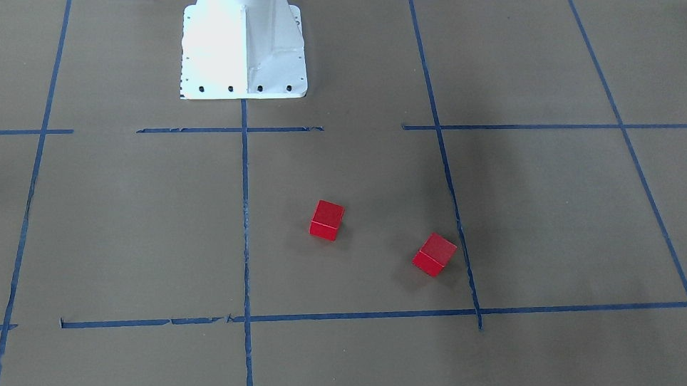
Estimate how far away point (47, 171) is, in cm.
93.3
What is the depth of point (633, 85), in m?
1.090
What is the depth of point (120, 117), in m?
1.001
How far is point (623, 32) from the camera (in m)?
1.173
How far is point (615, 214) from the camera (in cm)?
95.8
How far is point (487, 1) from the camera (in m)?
1.185
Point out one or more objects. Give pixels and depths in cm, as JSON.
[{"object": "red block", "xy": [326, 221], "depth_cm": 86.2}, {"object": "white central pedestal column", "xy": [231, 48], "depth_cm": 100.2}]
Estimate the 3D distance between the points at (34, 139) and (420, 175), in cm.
76.1
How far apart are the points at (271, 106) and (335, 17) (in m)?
0.303
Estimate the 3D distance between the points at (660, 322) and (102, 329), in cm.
96.7
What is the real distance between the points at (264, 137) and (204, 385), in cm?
50.1
